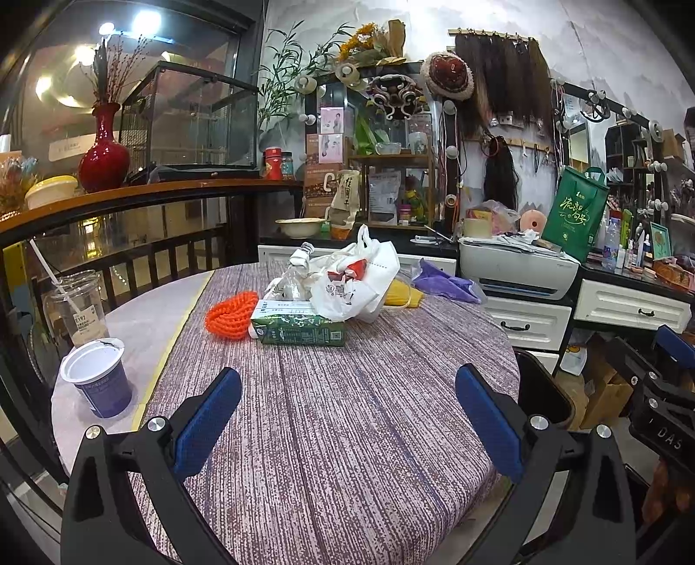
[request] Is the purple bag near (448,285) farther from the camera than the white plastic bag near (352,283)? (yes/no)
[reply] yes
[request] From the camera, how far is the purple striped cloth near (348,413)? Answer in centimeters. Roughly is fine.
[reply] Looks like 23 centimeters.
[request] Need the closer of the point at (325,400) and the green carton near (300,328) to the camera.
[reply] The point at (325,400) sits closer.
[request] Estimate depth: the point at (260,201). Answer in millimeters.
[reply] That's 1499 millimeters.
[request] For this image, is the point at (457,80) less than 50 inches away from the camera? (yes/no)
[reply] yes
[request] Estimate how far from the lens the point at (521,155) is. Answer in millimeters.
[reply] Its depth is about 898 millimeters.
